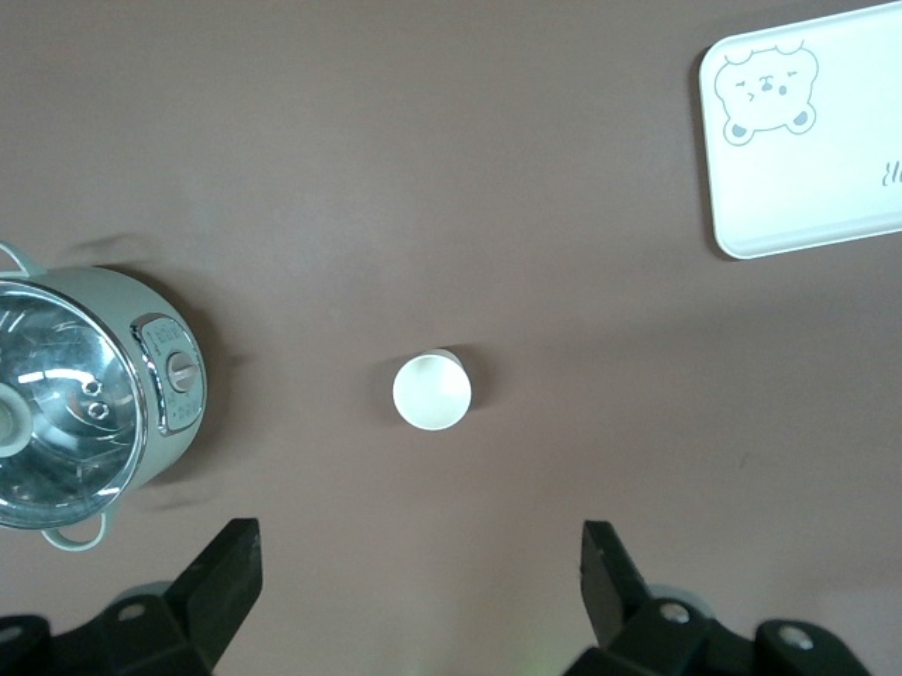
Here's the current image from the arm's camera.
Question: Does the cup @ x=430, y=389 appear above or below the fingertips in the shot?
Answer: In the shot, the cup @ x=430, y=389 is above the fingertips.

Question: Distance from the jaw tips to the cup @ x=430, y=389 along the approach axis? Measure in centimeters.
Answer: 38.0 centimeters more.

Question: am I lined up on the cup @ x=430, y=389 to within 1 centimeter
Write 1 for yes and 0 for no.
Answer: 0

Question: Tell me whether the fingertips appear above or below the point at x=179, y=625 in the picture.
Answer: In the picture, the fingertips are above the point at x=179, y=625.

